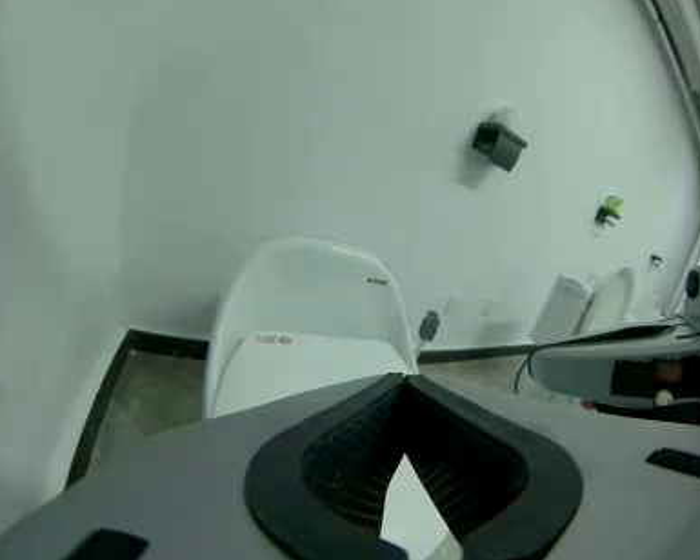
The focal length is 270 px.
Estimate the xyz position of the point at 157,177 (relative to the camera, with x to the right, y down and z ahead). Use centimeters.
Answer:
(-55.8, -27.0, 68.8)

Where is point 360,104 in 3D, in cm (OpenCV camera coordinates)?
(1.9, -52.9, 73.1)

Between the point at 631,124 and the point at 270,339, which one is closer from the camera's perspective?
the point at 270,339

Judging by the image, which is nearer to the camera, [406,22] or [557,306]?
[406,22]

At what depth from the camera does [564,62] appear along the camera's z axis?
30.04 inches

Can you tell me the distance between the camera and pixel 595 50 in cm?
74.4

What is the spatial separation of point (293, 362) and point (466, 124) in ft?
3.076

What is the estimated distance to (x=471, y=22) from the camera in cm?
64.1

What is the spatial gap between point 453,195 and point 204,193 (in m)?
0.850

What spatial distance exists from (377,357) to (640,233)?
273.9cm

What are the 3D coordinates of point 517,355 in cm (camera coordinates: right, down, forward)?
(108.9, 53.9, 162.0)

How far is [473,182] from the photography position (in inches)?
37.39

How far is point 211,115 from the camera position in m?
0.652

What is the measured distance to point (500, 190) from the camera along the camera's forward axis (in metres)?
0.998

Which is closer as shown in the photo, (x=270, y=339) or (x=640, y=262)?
(x=270, y=339)

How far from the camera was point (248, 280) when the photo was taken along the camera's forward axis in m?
0.527

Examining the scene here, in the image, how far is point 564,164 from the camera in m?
1.026

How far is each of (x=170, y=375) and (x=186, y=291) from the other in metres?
0.326

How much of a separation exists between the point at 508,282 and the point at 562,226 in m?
0.472

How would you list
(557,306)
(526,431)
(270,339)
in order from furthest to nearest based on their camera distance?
(557,306)
(270,339)
(526,431)

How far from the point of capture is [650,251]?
1.834 meters

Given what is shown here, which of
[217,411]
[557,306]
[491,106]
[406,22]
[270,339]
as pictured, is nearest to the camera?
[217,411]

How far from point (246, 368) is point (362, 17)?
0.944m
